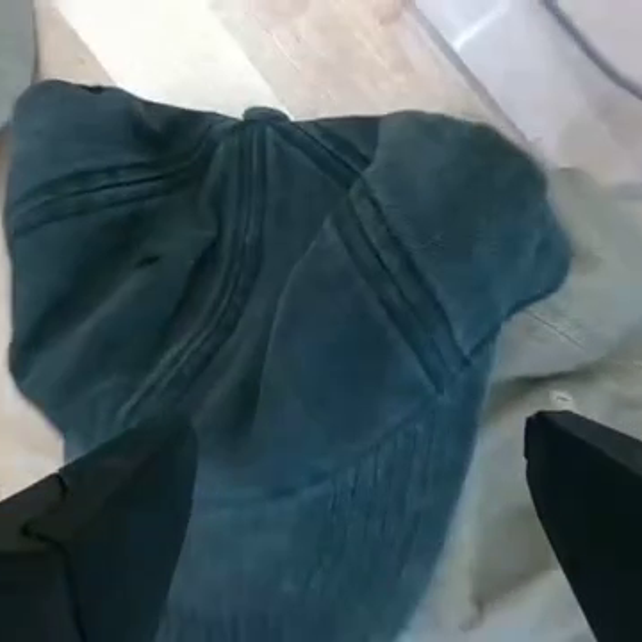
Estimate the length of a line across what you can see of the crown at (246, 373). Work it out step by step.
True span ≈ 13.7 cm
Edge pixels: (9, 352), (483, 394)
Span in pixels = sqrt((483 - 9)^2 + (394 - 352)^2) = 476 px
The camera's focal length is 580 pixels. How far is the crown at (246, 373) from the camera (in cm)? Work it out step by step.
Depth = focal length * true span / span in pixels = 580 * 13.7 / 476 = 16.7 cm
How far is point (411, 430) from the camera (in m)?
0.159
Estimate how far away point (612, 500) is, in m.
0.080
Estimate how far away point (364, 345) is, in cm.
15.1
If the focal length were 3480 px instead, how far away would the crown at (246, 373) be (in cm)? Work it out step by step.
Depth = focal length * true span / span in pixels = 3480 * 13.7 / 476 = 100.2 cm
